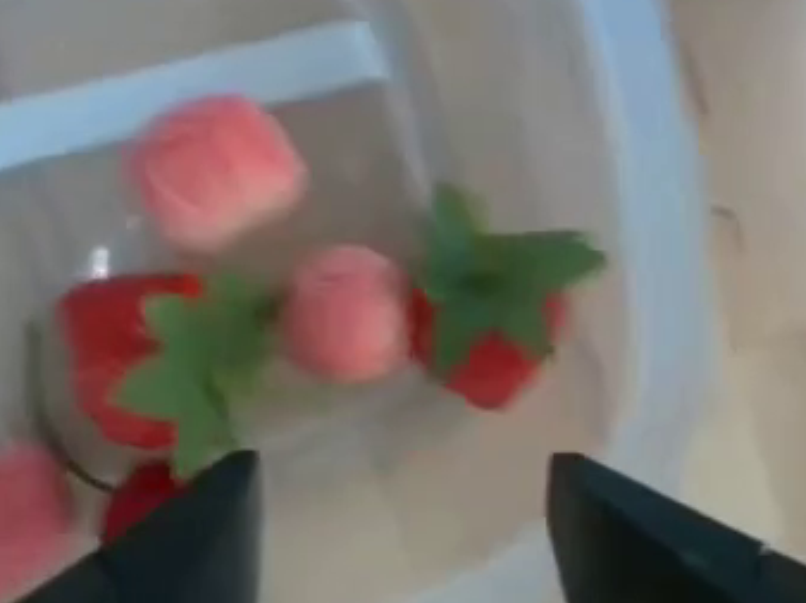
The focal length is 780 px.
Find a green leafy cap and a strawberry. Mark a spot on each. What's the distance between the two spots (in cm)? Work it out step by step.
Green leafy cap: at (182, 387), depth: about 12.8 cm
Strawberry: at (494, 275), depth: about 14.2 cm
Difference across the image: about 5.8 cm
Depth difference = 14.2 - 12.8 = 1.4 cm
Straight-line distance = sqrt(difference across the image^2 + depth difference^2) = sqrt(5.8^2 + 1.4^2) = 6.0 cm
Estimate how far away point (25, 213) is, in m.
0.154
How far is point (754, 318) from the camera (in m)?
0.179
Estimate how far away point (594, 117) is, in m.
0.169
